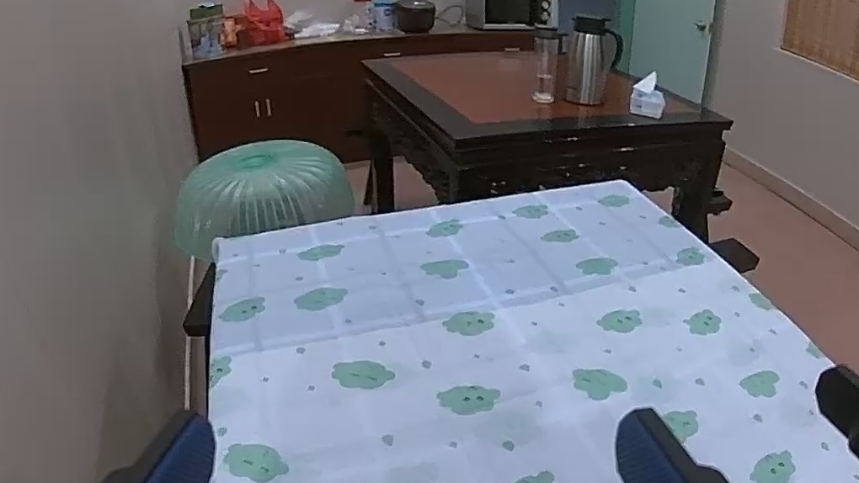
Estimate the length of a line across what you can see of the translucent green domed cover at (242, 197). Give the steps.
Physical size ≈ 53.2 cm
Endpoints: (173, 220), (343, 165)
Size in the image = √((343 − 173)² + (220 − 165)²) = 179 px
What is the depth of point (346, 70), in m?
2.76
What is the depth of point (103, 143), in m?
1.01
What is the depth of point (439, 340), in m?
0.63
